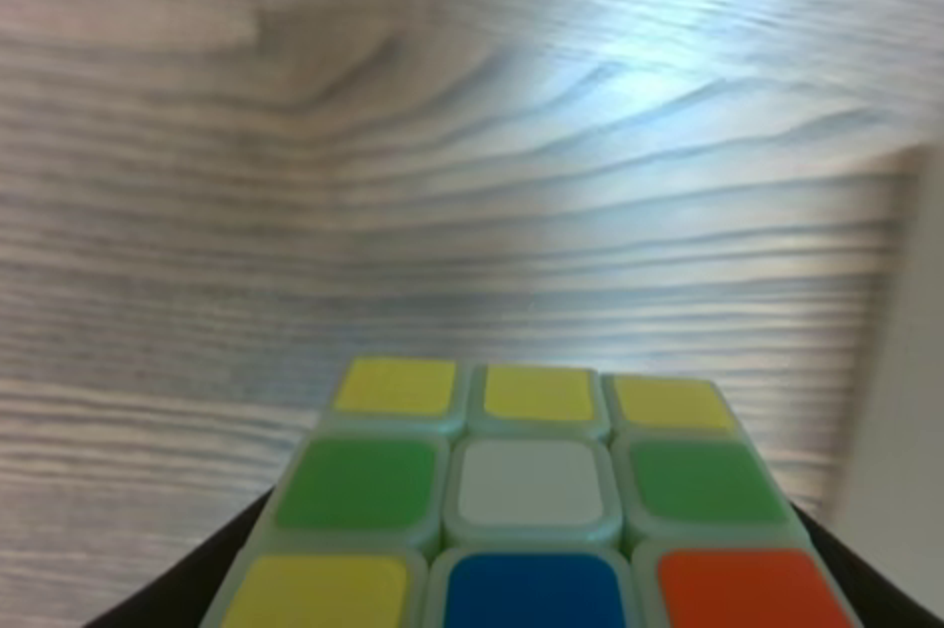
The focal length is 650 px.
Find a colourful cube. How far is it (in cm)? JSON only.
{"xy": [531, 491], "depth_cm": 6.8}
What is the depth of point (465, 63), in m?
0.185
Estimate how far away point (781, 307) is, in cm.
21.3
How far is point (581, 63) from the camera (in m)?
0.187
